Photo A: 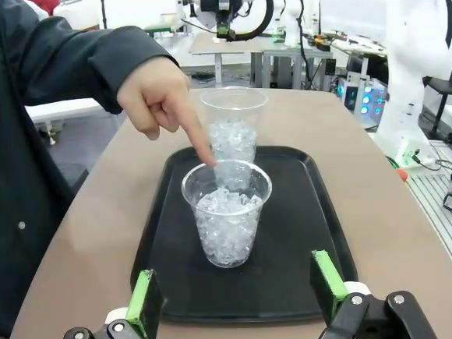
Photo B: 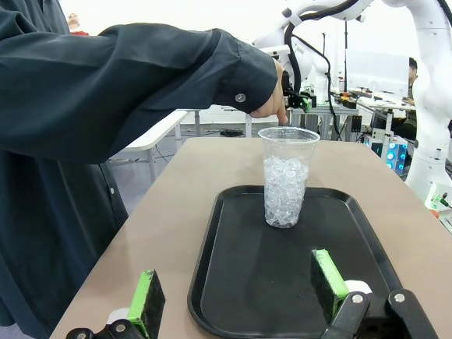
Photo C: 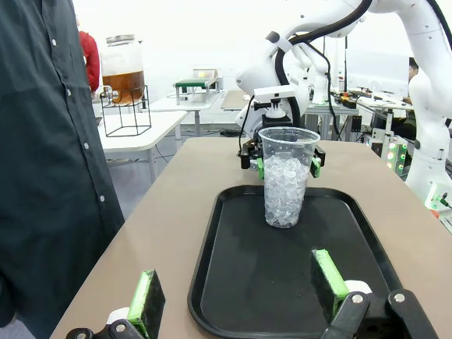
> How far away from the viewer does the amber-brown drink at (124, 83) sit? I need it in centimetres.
93.4 cm
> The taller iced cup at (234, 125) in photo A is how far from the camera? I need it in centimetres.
36.1 cm
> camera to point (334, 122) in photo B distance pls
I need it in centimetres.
225.3 cm
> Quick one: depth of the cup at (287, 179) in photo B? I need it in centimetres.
40.1 cm
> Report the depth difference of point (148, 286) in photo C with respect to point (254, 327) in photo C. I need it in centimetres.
-15.7 cm
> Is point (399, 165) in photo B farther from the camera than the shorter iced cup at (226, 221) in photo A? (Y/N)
Y
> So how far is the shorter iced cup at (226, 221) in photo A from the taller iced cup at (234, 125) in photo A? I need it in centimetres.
14.4 cm
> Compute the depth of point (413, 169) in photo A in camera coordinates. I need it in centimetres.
69.7 cm
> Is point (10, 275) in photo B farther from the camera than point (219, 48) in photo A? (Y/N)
N
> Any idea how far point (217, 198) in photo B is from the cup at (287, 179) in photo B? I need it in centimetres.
15.3 cm
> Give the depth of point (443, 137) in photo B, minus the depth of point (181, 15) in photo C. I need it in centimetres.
-257.1 cm
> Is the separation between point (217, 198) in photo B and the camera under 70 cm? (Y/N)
Y
